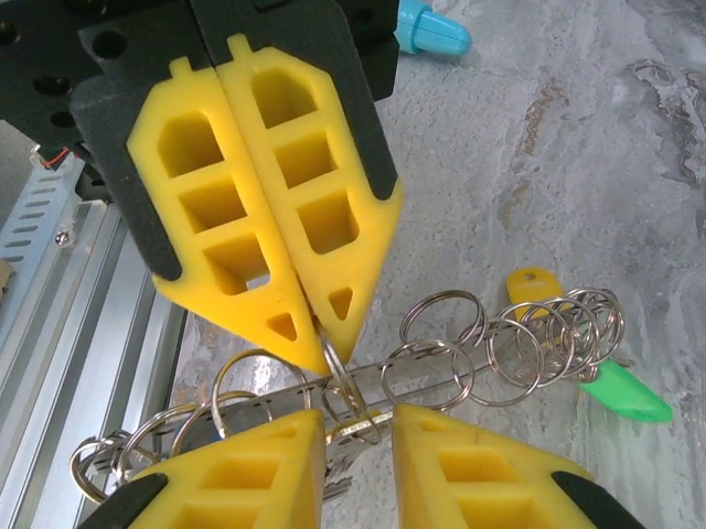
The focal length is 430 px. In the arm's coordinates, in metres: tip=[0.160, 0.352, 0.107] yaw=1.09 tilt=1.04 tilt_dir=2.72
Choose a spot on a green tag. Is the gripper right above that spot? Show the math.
Green tag: at (624, 393)
Spot straight below the gripper: (384, 484)
Gap right in the picture ≈ 0.090 m
Gap up in the picture ≈ 0.023 m
Picture right, in the arm's axes = (cos(yaw), sin(yaw)) = (cos(1.09), sin(1.09)) = (0.462, 0.887)
Picture up, in the arm's axes = (-sin(yaw), cos(yaw)) = (-0.887, 0.462)
Move = gap right × picture right + gap up × picture up = 0.090 × (0.462, 0.887) + 0.023 × (-0.887, 0.462) = (0.021, 0.090) m
Goal = tip + move = (0.160, 0.352) + (0.021, 0.090) = (0.181, 0.442) m
Distance to move = √(0.021² + 0.090²) = 0.092 m
Lined up (within 0.02 m)? 0.092 ≥ 0.02, so no
